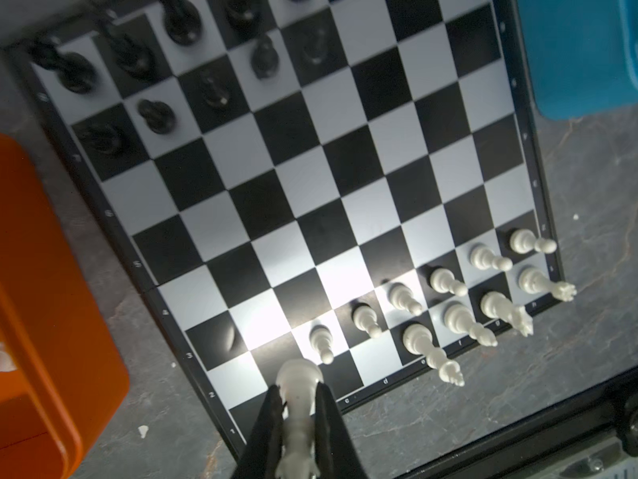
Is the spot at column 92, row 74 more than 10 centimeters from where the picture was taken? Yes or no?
yes
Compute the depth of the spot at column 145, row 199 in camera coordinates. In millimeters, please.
approximately 151 millimeters
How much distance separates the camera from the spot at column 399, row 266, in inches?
approximately 7.4 inches
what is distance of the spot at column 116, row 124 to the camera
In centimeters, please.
approximately 14.2 centimeters
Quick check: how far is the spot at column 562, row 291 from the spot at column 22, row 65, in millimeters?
approximately 336 millimeters
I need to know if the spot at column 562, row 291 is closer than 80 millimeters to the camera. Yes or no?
no
